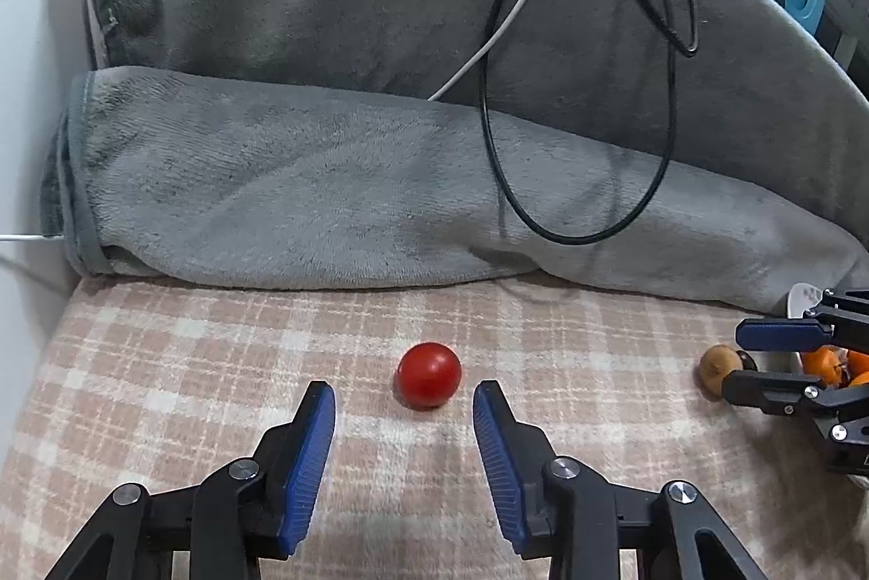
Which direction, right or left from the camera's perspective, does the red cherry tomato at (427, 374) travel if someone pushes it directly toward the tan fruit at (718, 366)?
Right

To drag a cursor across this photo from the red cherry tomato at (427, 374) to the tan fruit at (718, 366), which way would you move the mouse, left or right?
Right

